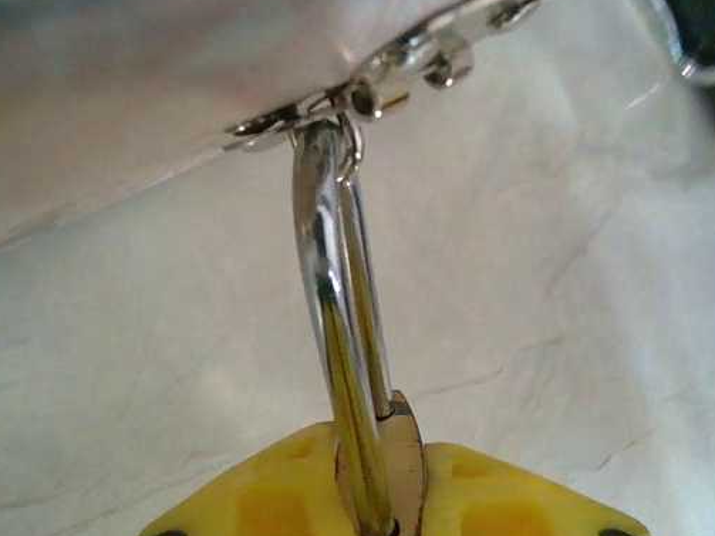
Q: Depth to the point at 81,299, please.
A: 10.2cm
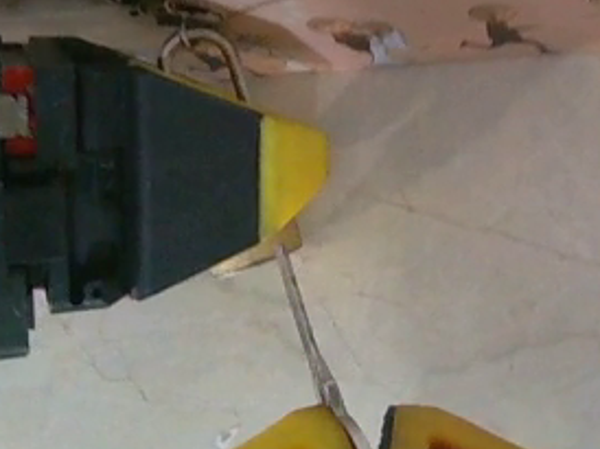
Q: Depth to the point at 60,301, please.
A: 22.1cm
